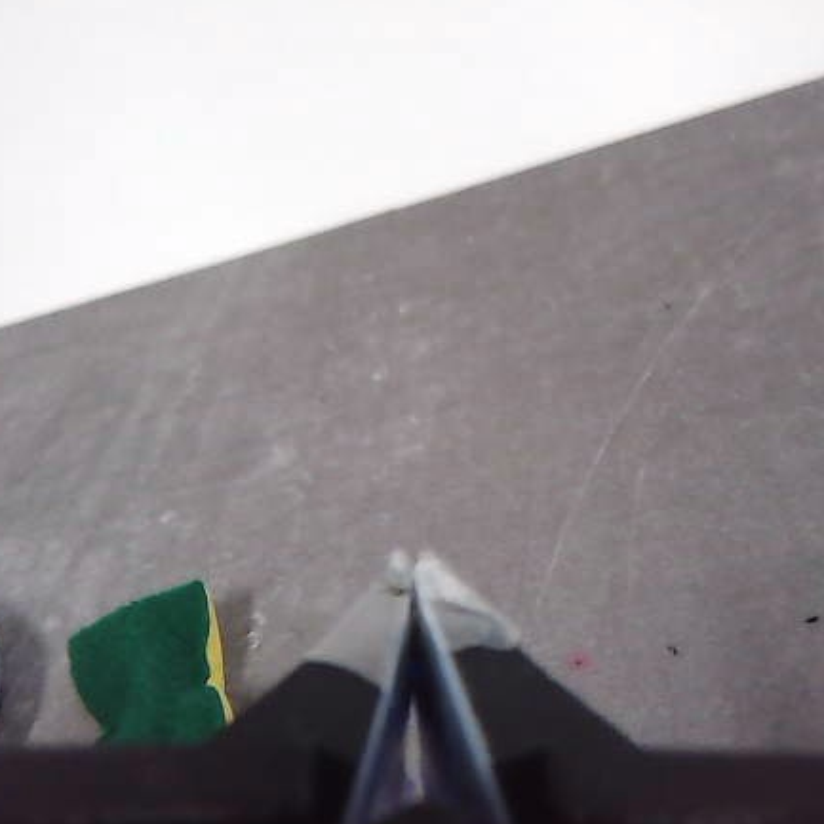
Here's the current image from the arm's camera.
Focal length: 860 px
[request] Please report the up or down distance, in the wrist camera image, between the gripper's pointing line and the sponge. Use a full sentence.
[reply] The up/down offset of the sponge from the tool axis, in the gripper's frame, is 16.4 centimetres down.
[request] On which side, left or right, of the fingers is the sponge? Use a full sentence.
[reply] To bring the tool in line with the sponge, nudge it left.
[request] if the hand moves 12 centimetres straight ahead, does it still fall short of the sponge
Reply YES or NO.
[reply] YES
